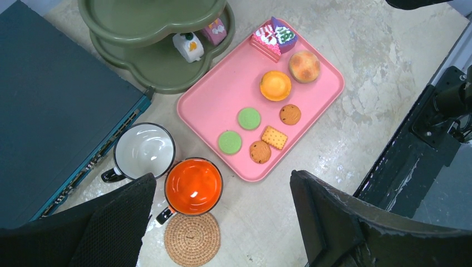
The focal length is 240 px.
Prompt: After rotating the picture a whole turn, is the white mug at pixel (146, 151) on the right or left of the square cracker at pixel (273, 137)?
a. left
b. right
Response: a. left

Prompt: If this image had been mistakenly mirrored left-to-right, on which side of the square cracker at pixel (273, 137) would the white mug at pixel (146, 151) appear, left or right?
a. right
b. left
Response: a. right

